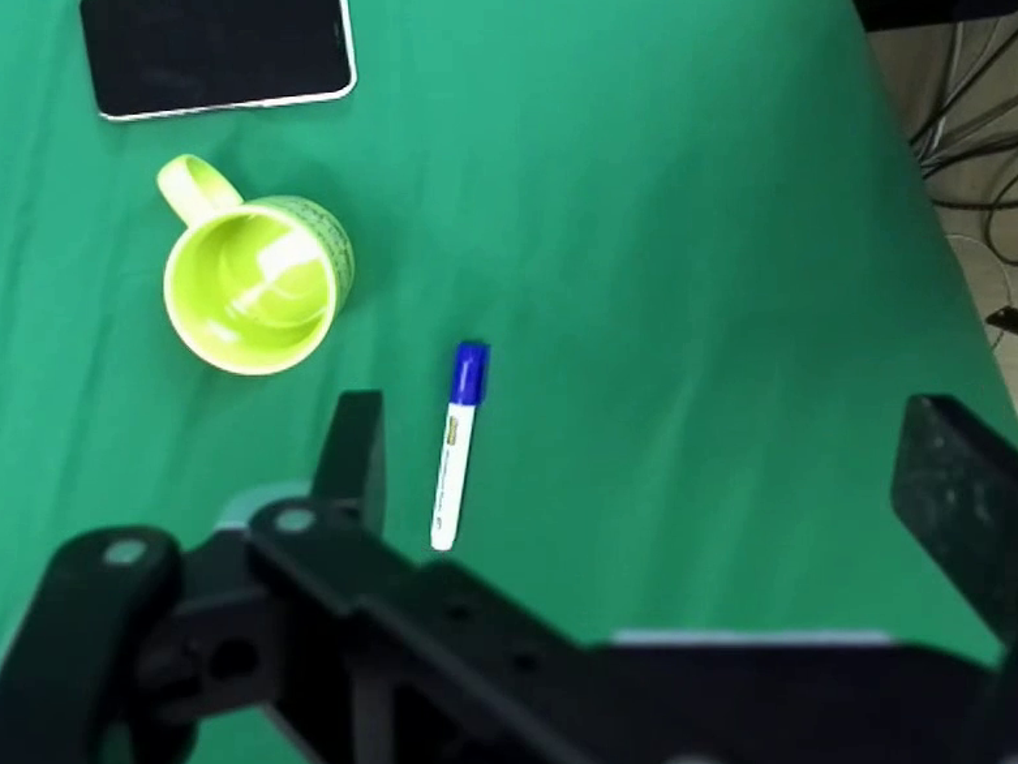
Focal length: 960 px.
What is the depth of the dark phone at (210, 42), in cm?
54.5
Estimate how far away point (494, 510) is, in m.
0.600
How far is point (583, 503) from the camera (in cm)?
59.8
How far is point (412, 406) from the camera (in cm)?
58.8
